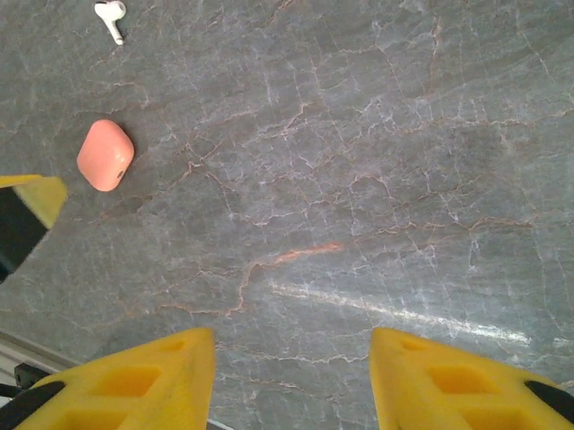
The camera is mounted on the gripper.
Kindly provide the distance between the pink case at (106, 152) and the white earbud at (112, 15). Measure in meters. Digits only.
0.109
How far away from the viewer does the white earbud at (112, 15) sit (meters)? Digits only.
0.277
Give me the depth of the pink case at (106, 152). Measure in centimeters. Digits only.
29.4
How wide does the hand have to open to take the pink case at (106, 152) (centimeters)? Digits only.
4.5
